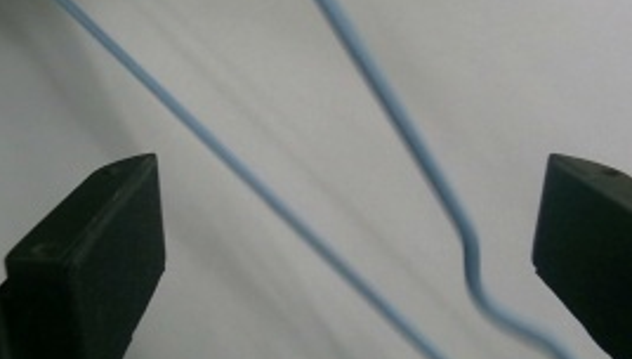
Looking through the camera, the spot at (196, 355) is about 238 millimetres away.
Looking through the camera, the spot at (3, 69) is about 309 millimetres away.
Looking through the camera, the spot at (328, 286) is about 250 millimetres away.
